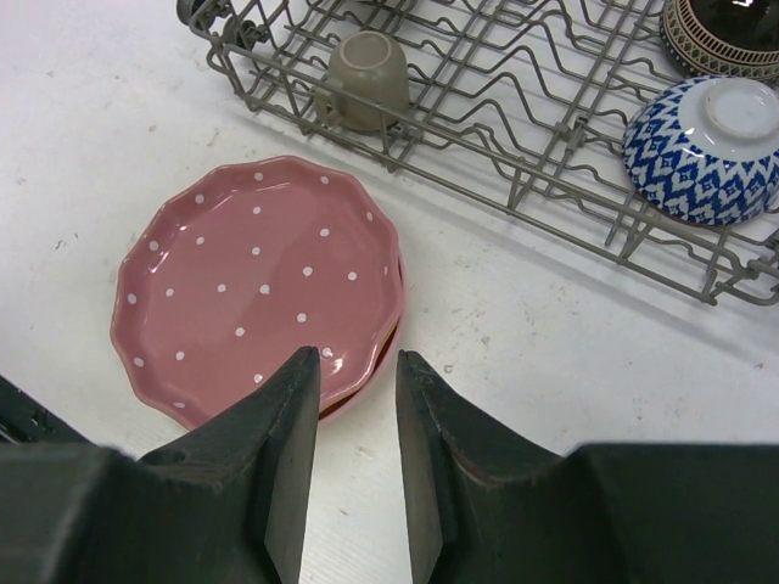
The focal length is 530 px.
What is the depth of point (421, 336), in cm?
38.4
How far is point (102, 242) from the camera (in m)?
0.440
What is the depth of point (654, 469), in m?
0.033
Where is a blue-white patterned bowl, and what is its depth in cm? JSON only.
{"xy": [712, 145], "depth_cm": 35.0}
